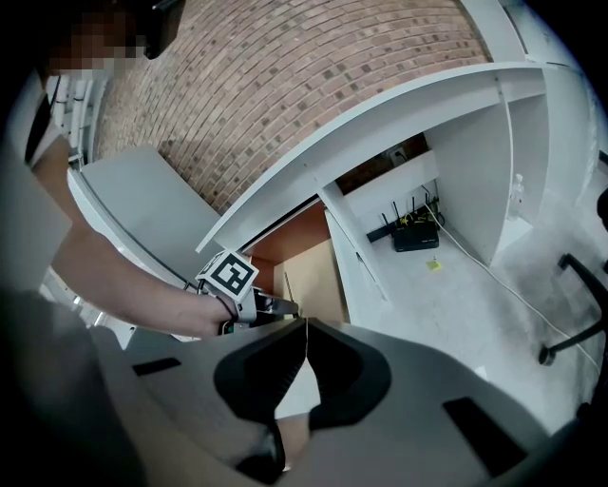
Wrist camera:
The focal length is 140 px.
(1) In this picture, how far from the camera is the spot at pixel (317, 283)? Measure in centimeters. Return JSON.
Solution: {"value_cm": 37.0}
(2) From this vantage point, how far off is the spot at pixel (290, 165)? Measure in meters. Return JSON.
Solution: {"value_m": 0.236}
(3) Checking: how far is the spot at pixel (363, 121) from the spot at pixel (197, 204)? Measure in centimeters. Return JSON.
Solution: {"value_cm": 97.7}
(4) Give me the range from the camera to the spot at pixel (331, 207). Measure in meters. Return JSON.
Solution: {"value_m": 0.295}
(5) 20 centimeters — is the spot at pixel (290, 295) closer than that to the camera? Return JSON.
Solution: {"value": false}
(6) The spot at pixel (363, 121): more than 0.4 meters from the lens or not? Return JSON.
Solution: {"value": false}
